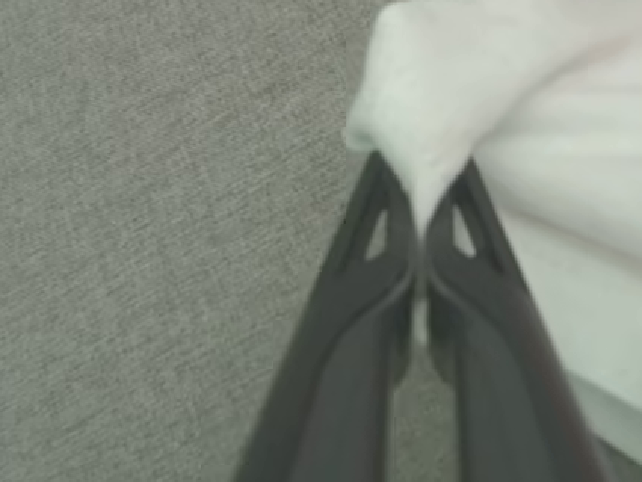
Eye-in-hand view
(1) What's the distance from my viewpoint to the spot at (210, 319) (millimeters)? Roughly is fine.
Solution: 157 mm
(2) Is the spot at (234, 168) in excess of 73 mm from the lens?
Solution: Yes
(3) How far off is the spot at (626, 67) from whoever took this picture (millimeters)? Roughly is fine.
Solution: 122 mm
